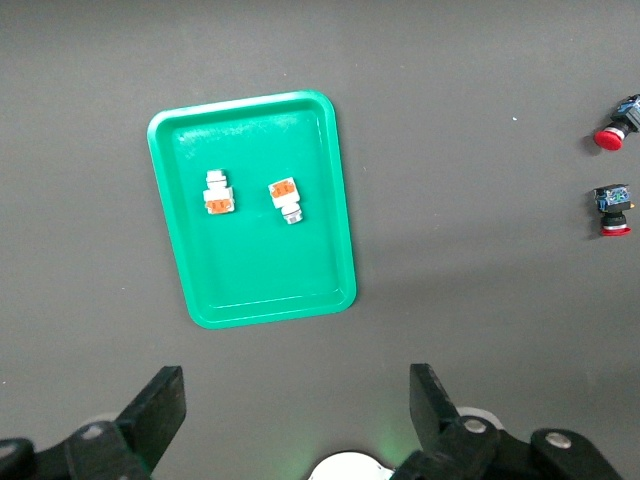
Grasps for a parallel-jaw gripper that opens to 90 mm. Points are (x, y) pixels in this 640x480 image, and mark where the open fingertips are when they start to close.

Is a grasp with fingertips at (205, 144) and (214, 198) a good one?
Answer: No

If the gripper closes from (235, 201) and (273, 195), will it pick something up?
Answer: No

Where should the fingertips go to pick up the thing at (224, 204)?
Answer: [[201, 192], [240, 188]]

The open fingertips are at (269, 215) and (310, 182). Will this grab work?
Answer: Yes

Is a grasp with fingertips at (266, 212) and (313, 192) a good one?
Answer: Yes

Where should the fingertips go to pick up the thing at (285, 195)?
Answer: [[271, 207], [306, 193]]

